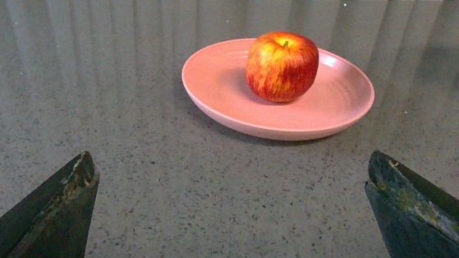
(1) I need the actual distance from the plate at [220, 91] to the apple at [281, 66], not the on-screen one. Use cm. Roughly is fine.
Solution: around 8 centimetres
(2) The apple: how wide (cm)? Roughly is fine.
Solution: around 7 centimetres
(3) Please tell me the depth of the apple as seen from the camera. Use cm. Roughly is fine.
Solution: around 30 centimetres
